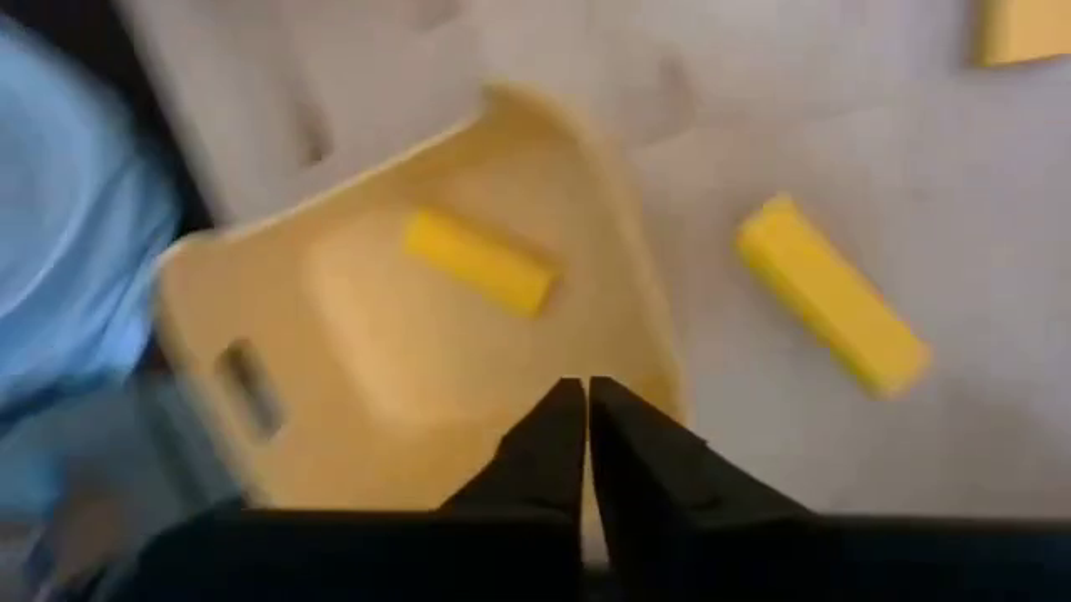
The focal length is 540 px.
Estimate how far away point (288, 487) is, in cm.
25.0
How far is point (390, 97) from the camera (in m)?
0.253
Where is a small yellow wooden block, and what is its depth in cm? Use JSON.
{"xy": [1028, 34], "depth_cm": 15.8}
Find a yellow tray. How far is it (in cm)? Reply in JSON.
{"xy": [365, 370], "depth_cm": 30.1}
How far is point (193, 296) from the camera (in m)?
0.234
